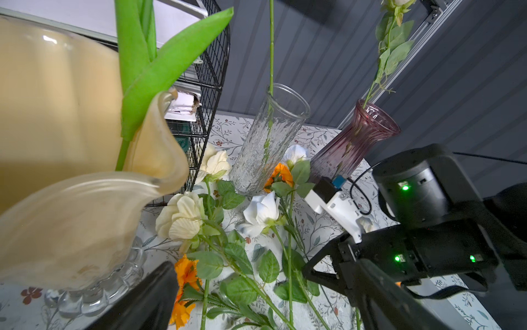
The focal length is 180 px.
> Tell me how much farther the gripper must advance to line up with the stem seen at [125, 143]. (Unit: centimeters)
Approx. 6.8 cm
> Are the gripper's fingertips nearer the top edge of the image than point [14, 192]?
No
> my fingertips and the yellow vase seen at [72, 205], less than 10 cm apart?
Yes
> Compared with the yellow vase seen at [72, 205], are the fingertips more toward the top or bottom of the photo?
Bottom
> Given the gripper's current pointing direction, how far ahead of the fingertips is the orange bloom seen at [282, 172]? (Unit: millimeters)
Approx. 285 mm
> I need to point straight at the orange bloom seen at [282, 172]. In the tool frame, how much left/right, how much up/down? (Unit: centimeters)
Right: 4.2 cm, down: 10.5 cm
